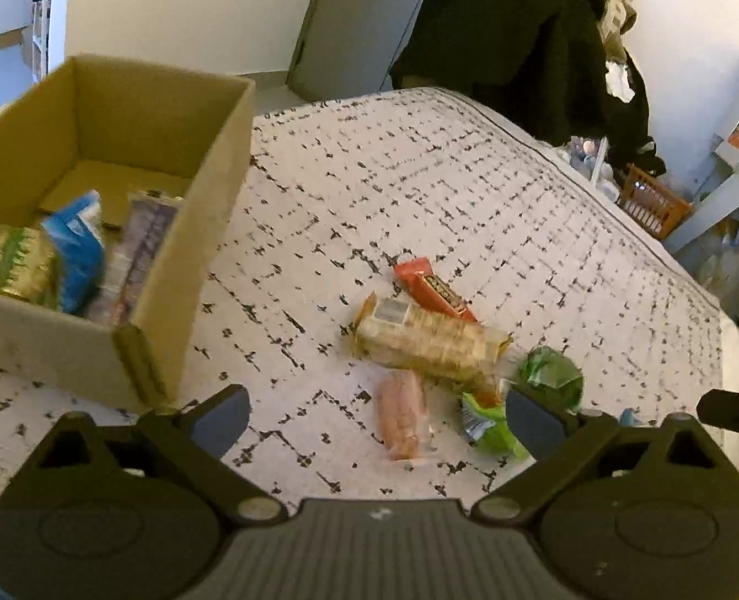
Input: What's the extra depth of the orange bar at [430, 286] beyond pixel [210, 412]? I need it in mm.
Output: Just about 178 mm.
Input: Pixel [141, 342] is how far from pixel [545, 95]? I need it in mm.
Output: 609 mm or so.
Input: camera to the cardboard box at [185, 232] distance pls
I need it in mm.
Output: Roughly 155 mm.
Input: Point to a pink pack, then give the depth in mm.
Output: [401, 413], 205 mm
